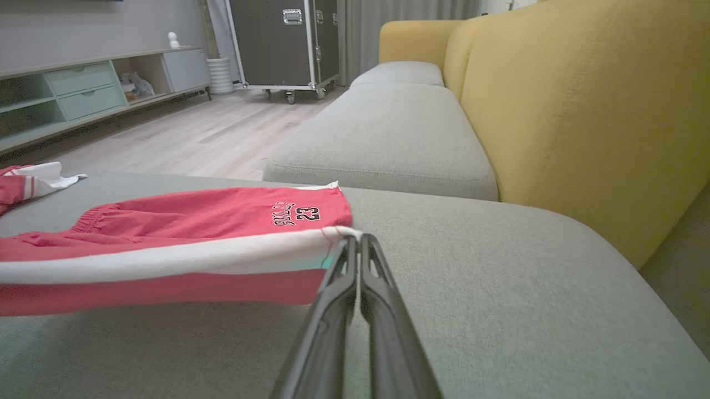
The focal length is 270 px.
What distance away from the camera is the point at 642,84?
378 millimetres

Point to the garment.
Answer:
[167,238]

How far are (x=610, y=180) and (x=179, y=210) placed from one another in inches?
26.78

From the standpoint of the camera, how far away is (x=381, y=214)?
1.261ft

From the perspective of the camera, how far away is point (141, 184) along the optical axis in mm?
474

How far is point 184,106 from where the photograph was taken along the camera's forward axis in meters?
2.616

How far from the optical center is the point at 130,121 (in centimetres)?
223.5

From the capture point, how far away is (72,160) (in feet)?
5.162

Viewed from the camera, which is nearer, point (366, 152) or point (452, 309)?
point (452, 309)

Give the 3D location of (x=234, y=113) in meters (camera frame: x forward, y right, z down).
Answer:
(2.330, -1.041, -0.930)

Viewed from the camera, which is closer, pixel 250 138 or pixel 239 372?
pixel 239 372

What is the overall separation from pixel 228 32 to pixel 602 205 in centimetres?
405.7

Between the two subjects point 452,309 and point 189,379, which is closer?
point 189,379

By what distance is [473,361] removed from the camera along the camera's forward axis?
216mm

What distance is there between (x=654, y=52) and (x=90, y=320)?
2.468ft

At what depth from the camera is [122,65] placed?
2.163 m

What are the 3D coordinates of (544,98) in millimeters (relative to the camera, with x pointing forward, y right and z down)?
(476, 336, -220)

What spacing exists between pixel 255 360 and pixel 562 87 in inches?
22.81
